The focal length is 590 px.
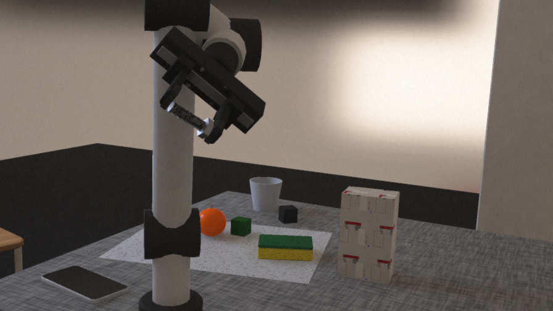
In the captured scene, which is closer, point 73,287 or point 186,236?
point 186,236

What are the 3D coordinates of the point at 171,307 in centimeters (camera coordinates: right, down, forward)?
(-15.9, 23.0, 89.0)

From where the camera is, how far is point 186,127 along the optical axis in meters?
0.824

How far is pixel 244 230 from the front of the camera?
4.405 ft

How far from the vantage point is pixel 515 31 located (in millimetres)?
1748

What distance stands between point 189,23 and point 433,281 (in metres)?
0.686

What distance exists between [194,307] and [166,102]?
422mm

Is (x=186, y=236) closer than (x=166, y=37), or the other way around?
(x=166, y=37)

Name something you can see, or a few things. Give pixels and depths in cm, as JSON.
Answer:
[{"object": "cup", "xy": [265, 193], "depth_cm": 153.8}, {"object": "block", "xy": [241, 226], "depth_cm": 134.4}, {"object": "bolt", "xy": [192, 120], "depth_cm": 58.7}, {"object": "sponge", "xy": [285, 247], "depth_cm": 120.0}]

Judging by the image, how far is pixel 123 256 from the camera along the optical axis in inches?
46.99

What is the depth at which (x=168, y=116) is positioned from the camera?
80.9cm

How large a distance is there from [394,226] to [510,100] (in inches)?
35.25

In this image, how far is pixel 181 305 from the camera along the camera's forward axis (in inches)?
35.36

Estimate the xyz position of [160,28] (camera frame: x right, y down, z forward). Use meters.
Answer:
(-0.152, -0.166, 0.771)

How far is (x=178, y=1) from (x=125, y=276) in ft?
1.855

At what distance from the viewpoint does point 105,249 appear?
1.231 metres

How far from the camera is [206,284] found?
3.506 ft

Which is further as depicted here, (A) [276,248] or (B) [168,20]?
(A) [276,248]
